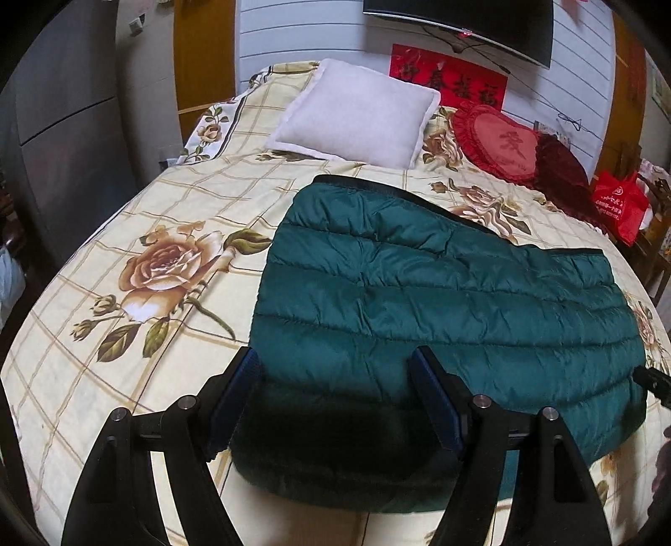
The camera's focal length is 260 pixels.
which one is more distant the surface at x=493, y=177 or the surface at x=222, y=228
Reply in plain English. Comparing the surface at x=493, y=177 with the surface at x=222, y=228, the object at greater depth is the surface at x=493, y=177.
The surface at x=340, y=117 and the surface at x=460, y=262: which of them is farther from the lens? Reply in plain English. Seen from the camera, of the surface at x=340, y=117 and the surface at x=460, y=262 the further one is the surface at x=340, y=117.
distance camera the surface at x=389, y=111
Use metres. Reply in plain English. Looking through the camera, the surface at x=389, y=111 is about 0.570 m away.
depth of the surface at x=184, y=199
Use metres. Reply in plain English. Seen from the camera, the surface at x=184, y=199 lies at a depth of 0.407 m.
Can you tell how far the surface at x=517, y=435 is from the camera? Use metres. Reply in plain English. Relative to the camera, the surface at x=517, y=435 sits at a depth of 0.055 m.
